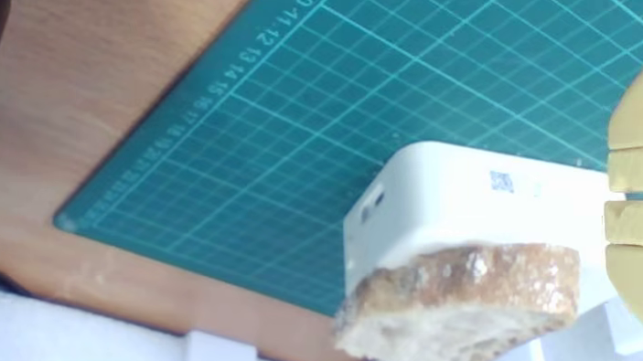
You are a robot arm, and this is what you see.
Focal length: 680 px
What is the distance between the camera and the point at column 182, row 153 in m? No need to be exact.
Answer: 0.38 m
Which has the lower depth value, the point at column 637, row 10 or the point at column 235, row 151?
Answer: the point at column 637, row 10
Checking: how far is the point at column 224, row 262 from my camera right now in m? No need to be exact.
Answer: 0.49 m
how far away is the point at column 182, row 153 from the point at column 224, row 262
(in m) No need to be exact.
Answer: 0.13 m
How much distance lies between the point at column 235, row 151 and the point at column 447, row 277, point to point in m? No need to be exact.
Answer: 0.13 m
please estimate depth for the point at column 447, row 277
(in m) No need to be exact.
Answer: 0.34 m
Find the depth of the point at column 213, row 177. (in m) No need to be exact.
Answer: 0.40 m
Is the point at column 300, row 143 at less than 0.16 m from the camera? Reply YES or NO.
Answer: NO
